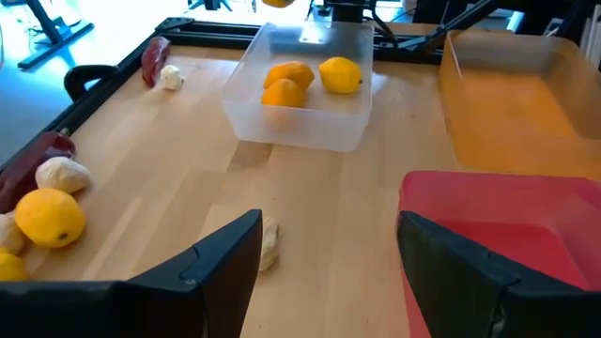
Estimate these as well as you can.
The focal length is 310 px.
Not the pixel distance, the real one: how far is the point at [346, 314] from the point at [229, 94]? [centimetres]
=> Straight line: 29.5 centimetres.
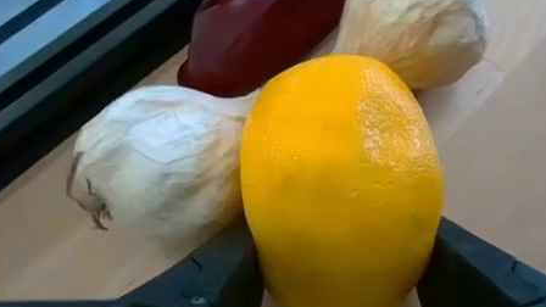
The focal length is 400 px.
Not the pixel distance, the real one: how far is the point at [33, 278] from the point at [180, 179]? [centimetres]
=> Straight line: 7.3 centimetres.
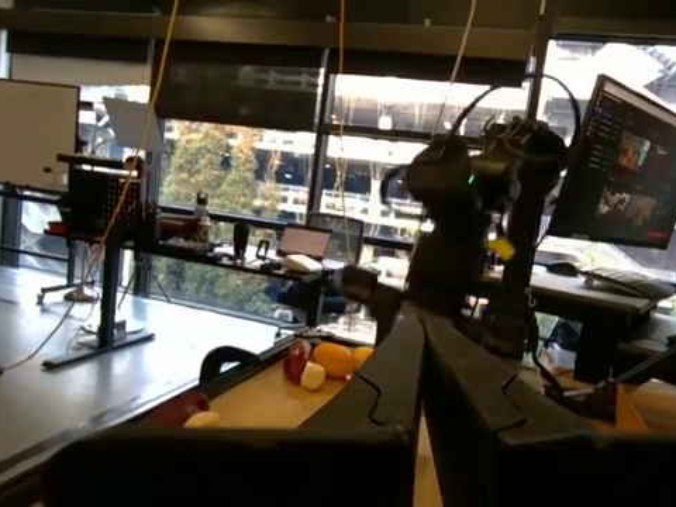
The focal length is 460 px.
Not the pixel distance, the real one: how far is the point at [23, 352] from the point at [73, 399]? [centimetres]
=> Straight line: 74.3 centimetres.
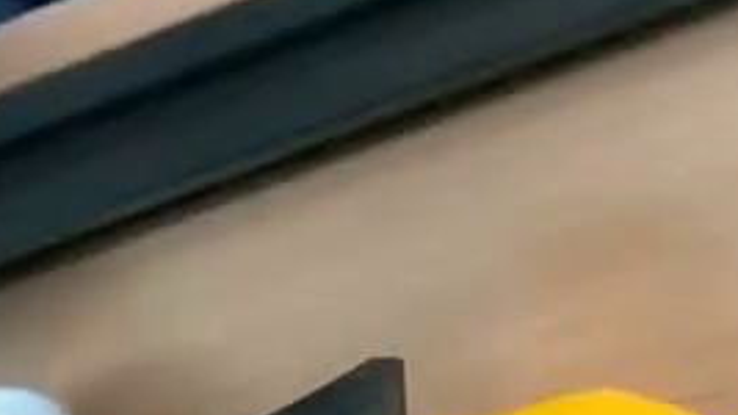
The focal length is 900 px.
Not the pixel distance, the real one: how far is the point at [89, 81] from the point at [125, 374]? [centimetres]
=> Straight line: 4.4 centimetres.
